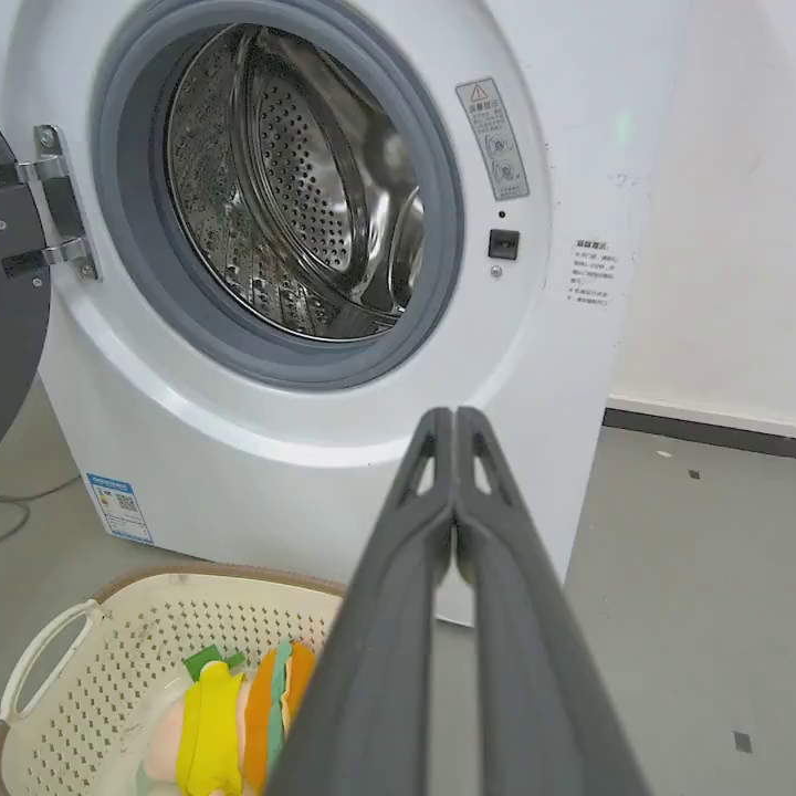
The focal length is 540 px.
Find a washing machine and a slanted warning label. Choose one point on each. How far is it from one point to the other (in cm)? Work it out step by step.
Washing machine: at (273, 211), depth ~ 85.5 cm
Slanted warning label: at (479, 97), depth ~ 36.7 cm
Offset across the image ~ 30.7 cm
Depth offset = 85.5 - 36.7 = 48.8 cm
Distance = sqrt(offset across the image**2 + depth offset**2) = sqrt(30.7**2 + 48.8**2) = 57.7 cm
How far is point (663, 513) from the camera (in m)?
0.850
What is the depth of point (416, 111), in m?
0.379
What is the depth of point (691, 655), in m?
0.649
